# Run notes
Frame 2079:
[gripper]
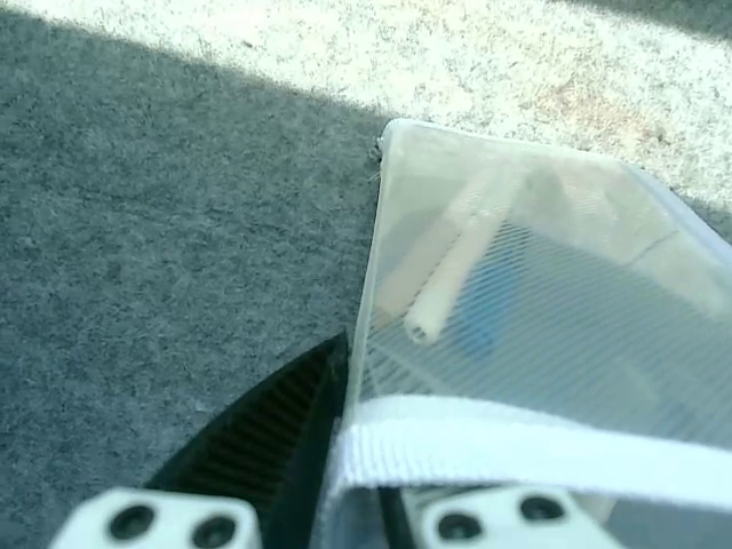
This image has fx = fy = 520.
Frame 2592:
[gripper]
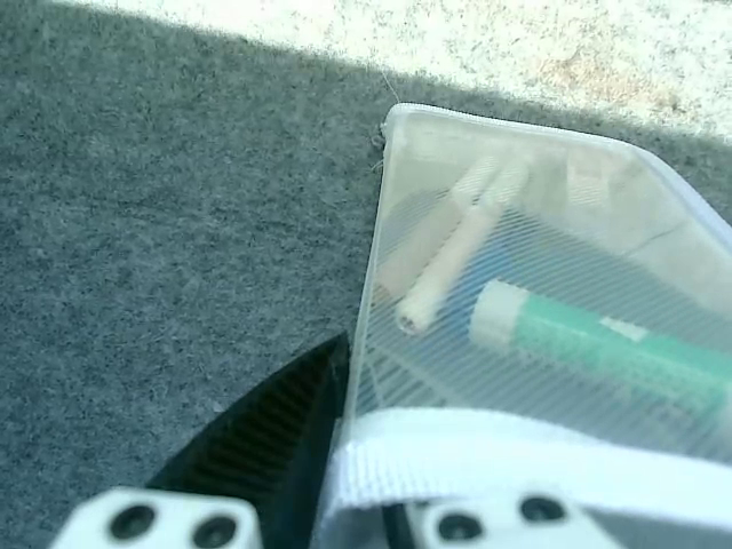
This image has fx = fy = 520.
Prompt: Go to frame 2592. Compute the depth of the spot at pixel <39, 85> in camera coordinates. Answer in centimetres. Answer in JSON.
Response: {"value_cm": 26.4}

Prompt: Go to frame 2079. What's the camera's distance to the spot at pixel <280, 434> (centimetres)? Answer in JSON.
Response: {"value_cm": 9.9}

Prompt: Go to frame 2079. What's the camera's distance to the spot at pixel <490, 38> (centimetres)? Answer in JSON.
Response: {"value_cm": 26.3}

